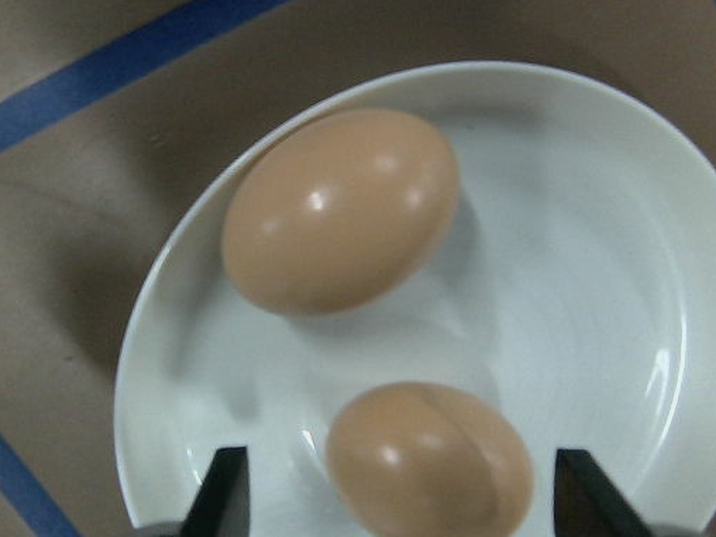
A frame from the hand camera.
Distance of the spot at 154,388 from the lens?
16.6cm

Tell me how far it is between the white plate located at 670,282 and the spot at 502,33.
8.8cm

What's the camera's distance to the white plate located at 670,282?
19.5cm

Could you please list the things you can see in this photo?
Two brown eggs, a white dish, blue stripes, black gripper fingers

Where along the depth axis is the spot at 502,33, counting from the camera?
17.2cm

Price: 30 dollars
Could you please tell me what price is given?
The price given is 30 dollars.

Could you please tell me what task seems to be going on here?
The gripper seems to be about to pick up an egg from a white dish, or to have just put it there.

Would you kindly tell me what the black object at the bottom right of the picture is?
It appears to be one of the gripper's fingers.

